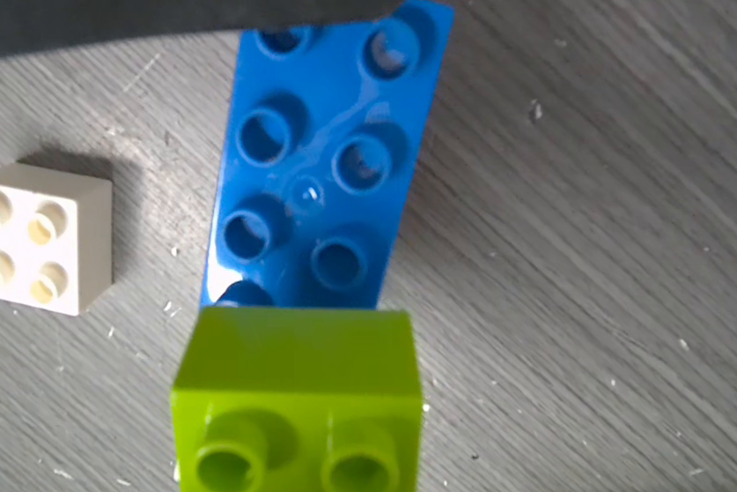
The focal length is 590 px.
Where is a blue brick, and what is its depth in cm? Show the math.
Pixel: (335, 89)
Edges: (226, 138), (413, 167)
Apparent size = √((413 − 226)² + (167 − 138)²) = 189 px
Physical size ≈ 2.8 cm
Depth = focal length × physical size / apparent size = 590 × 2.8 / 189 = 8.7 cm
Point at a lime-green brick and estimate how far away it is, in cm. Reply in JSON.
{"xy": [294, 383], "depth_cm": 7.1}
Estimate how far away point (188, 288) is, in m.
0.17
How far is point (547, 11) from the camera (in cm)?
13.4
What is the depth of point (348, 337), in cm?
7.8
